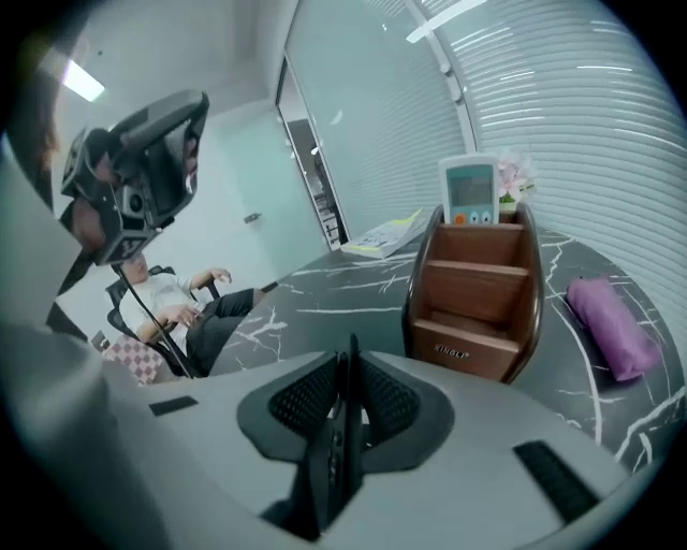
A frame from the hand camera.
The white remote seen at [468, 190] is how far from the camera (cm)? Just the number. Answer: 13.0
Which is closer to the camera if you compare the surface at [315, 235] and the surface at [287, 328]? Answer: surface at [287, 328]
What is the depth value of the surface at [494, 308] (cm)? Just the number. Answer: 11.7
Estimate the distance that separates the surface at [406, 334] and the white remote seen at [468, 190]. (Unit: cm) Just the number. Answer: 15.6
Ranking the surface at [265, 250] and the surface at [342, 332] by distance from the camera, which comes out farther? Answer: surface at [265, 250]
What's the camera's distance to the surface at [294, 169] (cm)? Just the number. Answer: 184.4
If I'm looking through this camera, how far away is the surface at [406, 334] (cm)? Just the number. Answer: 13.9
